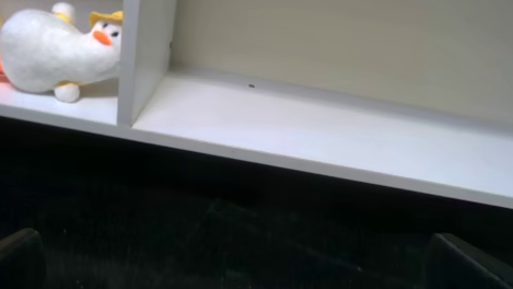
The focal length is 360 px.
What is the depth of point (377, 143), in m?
0.37
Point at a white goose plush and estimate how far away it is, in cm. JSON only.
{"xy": [49, 57], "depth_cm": 31.3}
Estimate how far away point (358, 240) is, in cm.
36.2
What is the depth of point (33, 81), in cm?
32.8
